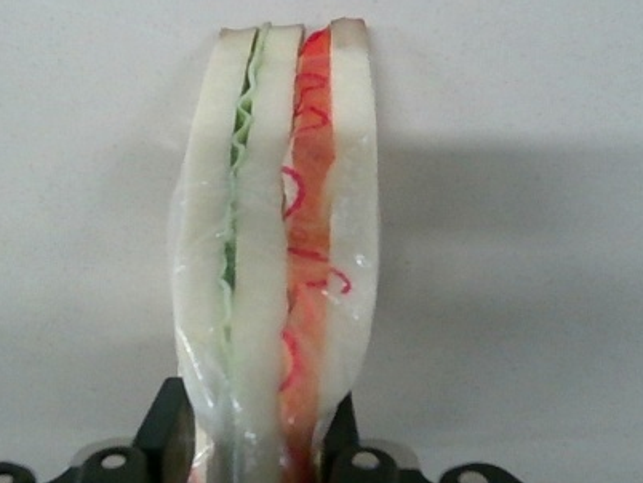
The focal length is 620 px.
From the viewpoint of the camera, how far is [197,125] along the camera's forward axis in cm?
15.9

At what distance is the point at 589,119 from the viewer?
0.666ft

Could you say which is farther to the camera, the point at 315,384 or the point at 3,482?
the point at 315,384

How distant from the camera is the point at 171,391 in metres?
0.148

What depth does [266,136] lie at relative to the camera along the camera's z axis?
154 mm

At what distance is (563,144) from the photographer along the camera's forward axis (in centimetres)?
20.5

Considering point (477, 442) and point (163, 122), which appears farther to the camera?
point (477, 442)

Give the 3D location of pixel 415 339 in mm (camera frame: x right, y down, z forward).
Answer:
(33, 35, 226)

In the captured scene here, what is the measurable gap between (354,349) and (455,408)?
0.373 feet

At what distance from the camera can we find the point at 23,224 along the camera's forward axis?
21.0 cm

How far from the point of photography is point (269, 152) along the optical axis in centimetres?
15.1

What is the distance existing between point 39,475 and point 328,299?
0.170m

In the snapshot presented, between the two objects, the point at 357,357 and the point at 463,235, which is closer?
the point at 357,357

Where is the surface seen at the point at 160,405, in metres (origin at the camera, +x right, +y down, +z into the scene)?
(-0.037, 0.037, 0.142)

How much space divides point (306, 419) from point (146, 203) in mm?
107

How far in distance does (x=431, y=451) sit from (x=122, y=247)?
138 mm

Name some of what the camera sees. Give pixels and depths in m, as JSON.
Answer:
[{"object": "sandwich", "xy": [279, 282], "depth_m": 0.137}]

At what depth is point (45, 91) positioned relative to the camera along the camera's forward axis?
19.6 cm
